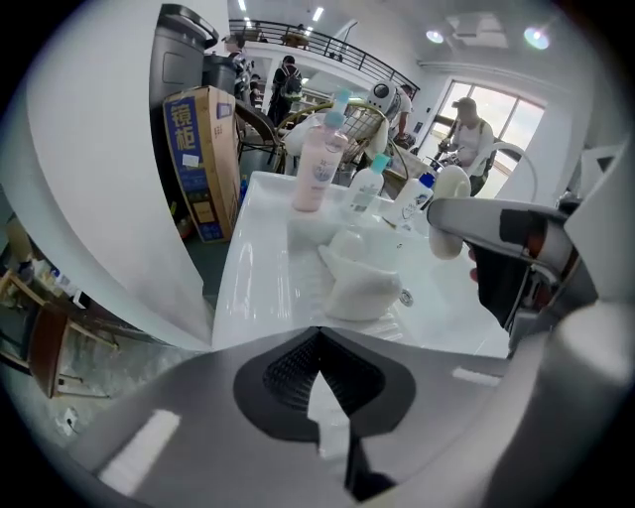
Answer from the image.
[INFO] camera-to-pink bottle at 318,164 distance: 8.0 inches
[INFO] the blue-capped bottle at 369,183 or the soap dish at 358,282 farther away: the blue-capped bottle
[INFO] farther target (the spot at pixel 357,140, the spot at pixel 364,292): the spot at pixel 357,140
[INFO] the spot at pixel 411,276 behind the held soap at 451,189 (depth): 14.5 inches
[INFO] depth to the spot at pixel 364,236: 12.4 inches
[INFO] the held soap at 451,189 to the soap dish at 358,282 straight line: 5.3 inches
